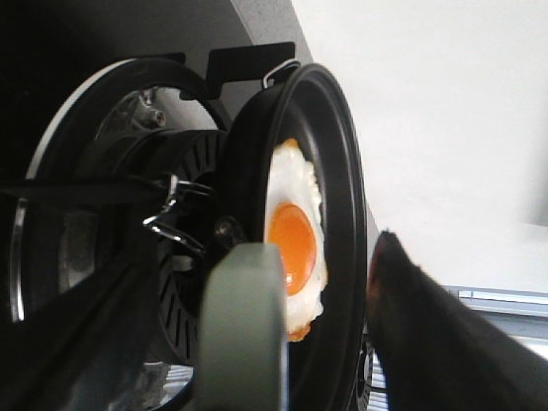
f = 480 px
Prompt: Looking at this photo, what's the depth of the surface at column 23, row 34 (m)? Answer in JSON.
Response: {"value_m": 0.18}

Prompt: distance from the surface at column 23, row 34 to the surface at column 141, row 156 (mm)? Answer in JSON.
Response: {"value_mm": 63}

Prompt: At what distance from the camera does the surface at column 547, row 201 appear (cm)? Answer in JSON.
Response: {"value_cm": 70}

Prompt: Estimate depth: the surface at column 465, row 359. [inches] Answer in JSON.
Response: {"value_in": 3}

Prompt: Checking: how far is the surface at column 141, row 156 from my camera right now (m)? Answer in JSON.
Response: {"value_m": 0.21}

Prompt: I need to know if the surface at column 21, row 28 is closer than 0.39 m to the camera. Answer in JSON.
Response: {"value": true}

